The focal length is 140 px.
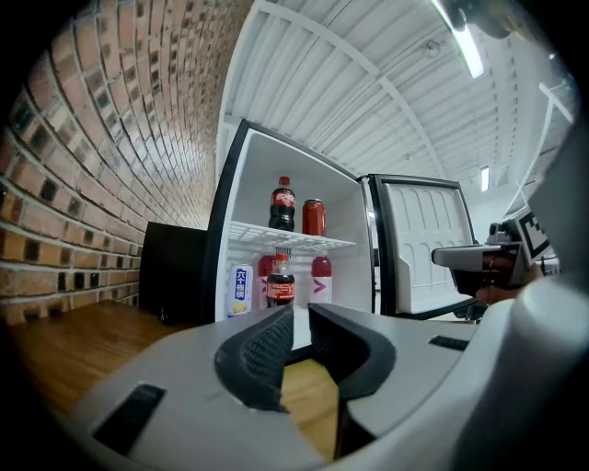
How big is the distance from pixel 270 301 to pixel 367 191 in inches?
17.10

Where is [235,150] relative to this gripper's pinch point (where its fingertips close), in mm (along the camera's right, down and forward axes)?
(-117, -204, 104)

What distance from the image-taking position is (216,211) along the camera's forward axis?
183mm

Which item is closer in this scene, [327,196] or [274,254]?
[274,254]

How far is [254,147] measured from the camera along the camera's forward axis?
0.923 ft

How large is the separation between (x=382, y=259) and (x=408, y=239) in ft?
0.35

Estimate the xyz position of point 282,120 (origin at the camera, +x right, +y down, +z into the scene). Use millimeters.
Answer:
(-182, -1557, 1585)

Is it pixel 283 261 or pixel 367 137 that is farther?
pixel 367 137

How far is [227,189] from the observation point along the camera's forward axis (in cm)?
19.7

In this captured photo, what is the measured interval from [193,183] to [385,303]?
1.62 metres

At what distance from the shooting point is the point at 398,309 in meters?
0.29

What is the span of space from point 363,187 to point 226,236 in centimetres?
43.6

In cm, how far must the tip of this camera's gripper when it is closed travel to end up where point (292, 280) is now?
17.9

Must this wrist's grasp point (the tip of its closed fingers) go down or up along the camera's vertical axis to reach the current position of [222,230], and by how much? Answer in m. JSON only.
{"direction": "up", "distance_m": 0.059}

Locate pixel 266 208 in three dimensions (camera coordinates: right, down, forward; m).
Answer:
(-0.100, -0.088, 0.455)

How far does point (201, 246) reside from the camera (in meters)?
0.46

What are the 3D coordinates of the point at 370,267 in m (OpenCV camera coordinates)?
(0.211, 0.093, 0.363)

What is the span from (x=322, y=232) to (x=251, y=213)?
22.7cm

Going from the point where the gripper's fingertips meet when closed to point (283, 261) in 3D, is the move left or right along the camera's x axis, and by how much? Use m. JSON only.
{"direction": "left", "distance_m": 0.035}

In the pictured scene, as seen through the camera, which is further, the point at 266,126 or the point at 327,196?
the point at 266,126

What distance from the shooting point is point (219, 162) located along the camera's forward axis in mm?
2016

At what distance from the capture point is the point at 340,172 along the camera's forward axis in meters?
0.38

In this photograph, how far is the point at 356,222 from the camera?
42.0 centimetres

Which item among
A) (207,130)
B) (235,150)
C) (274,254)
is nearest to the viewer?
(235,150)

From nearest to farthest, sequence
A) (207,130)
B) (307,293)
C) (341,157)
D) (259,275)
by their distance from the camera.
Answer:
(259,275) → (307,293) → (207,130) → (341,157)

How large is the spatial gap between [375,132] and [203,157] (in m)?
2.29

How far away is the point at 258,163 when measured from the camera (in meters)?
0.33
